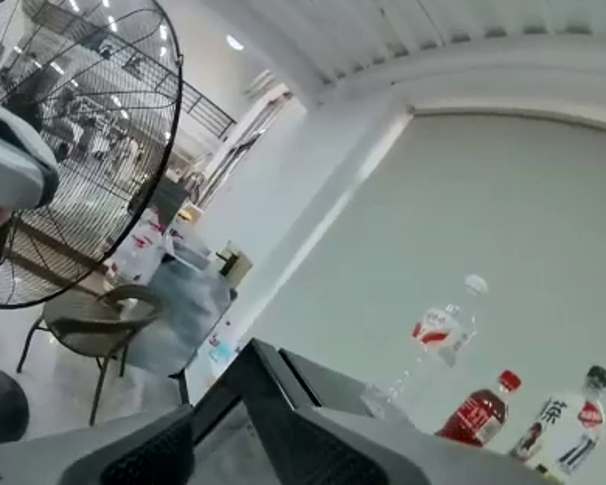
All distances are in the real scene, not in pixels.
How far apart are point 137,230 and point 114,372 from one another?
1.177 metres

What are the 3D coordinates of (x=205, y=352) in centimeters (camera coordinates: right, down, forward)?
(-61.9, 70.7, 132.4)

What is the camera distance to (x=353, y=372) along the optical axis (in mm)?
936

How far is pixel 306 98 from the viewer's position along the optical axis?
2472mm

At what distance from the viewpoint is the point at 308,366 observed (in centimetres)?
26.5

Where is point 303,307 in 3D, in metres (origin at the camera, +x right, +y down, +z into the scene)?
(0.012, 0.373, 1.353)

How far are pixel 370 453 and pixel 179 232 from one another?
9.843 ft

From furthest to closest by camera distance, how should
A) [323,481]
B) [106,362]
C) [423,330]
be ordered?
[106,362] → [423,330] → [323,481]

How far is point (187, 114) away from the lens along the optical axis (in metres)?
5.400

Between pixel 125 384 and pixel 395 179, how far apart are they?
6.782 feet

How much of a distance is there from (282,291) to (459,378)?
4.447 ft

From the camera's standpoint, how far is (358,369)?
0.931 meters

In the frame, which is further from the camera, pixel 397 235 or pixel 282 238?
pixel 282 238

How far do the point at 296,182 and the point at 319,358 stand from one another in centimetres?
125.9

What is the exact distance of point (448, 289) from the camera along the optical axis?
2.976ft

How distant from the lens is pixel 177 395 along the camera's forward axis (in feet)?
3.971

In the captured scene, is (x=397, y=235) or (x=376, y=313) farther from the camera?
(x=397, y=235)

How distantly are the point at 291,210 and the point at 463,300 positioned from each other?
1122 mm

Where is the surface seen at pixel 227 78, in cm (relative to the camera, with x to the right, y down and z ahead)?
(-175.4, -448.6, 572.2)

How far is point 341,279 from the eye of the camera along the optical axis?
130.6 centimetres

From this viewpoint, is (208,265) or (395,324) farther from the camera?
(208,265)

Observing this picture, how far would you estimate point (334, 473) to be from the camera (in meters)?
0.069

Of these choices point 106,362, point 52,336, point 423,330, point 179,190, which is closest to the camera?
point 423,330
